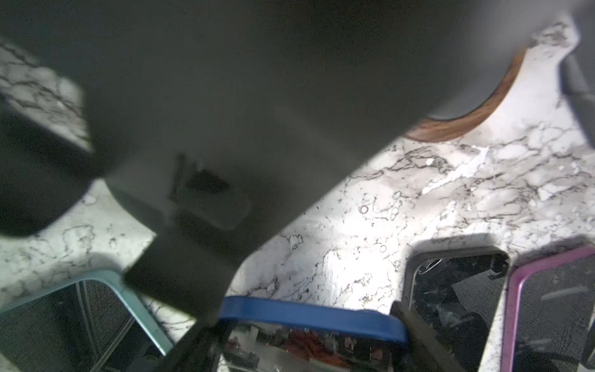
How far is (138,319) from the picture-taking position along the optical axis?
0.118 metres

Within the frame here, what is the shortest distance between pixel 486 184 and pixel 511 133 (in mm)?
31

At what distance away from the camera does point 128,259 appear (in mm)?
119

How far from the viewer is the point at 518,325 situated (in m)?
0.161

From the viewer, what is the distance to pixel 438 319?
14.9 cm

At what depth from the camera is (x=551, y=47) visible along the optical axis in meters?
0.116

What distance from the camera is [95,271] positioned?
0.116 metres

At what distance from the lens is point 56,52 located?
0.301 ft

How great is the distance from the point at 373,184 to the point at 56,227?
0.167 metres

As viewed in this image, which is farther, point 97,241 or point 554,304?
point 554,304

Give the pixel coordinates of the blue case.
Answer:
[321,316]

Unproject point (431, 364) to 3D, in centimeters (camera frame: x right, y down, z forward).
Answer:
(4.3, 5.4, 6.7)

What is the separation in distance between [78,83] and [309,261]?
0.138 m

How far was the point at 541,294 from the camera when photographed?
15.4cm

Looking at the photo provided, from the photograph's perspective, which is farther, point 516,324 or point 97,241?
point 516,324

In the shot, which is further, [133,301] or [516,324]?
[516,324]

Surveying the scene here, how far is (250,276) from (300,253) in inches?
1.30

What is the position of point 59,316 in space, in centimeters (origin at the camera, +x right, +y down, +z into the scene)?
(-12.3, 6.3, 11.3)
